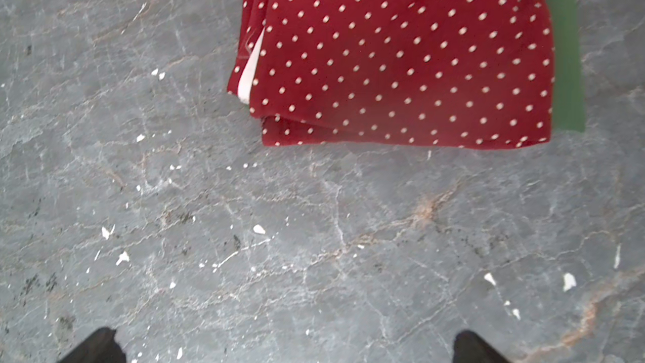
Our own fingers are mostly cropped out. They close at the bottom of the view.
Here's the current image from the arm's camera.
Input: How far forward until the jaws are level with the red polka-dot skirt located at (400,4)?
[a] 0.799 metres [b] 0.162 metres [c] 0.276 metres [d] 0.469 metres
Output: [b] 0.162 metres
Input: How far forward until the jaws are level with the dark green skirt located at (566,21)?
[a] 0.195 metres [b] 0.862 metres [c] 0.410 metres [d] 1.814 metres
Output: [a] 0.195 metres
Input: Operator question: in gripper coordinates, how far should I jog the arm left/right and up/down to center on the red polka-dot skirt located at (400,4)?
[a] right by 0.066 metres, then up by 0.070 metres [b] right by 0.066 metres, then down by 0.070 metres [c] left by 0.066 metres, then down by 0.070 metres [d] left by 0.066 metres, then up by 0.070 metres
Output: [a] right by 0.066 metres, then up by 0.070 metres
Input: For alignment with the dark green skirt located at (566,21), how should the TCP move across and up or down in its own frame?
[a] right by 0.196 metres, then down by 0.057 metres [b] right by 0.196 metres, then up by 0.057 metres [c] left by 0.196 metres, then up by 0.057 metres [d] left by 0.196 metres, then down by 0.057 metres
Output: [b] right by 0.196 metres, then up by 0.057 metres
